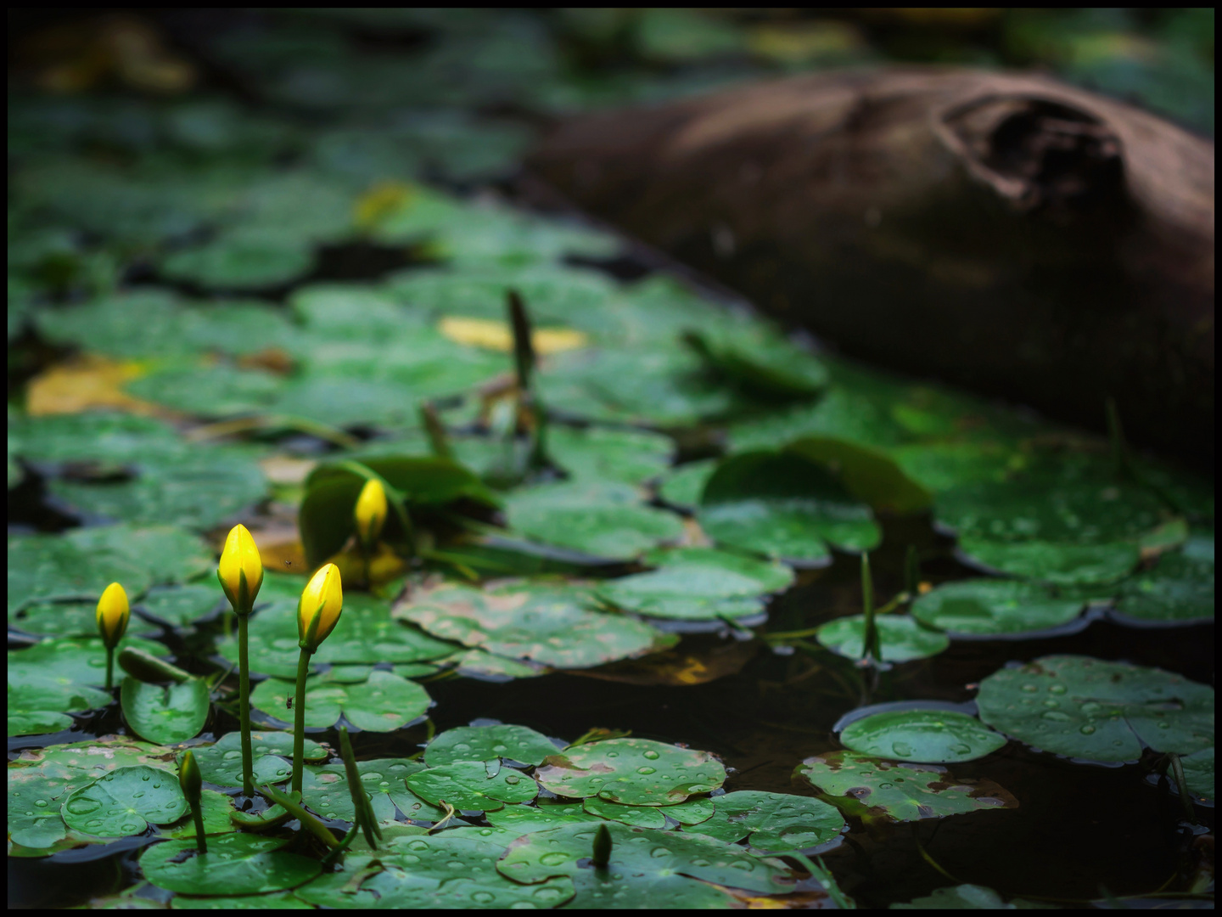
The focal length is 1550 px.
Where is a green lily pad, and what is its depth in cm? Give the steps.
Location: (641, 856)
Edges: (511, 849), (787, 871)
Apparent size = sqrt((787 - 511)^2 + (871 - 849)^2) = 277 px
Actual size ≈ 8.3 cm
Distance from the camera = focal length * actual size / apparent size = 1550 * 8.3 / 277 = 46.4 cm
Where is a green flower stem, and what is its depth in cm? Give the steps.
Location: (244, 705)
Edges: (242, 616), (249, 795)
Apparent size = sqrt((249 - 242)^2 + (795 - 616)^2) = 179 px
Actual size ≈ 5.2 cm
Distance from the camera = focal length * actual size / apparent size = 1550 * 5.2 / 179 = 45.0 cm
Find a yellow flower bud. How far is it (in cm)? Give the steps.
Location: (239, 570)
Edges: (238, 526), (242, 614)
Apparent size = sqrt((242 - 238)^2 + (614 - 526)^2) = 88 px
Actual size ≈ 2.5 cm
Distance from the camera = focal length * actual size / apparent size = 1550 * 2.5 / 88 = 44.0 cm
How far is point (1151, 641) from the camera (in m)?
0.600
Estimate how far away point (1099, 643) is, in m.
0.597
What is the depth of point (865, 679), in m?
0.569
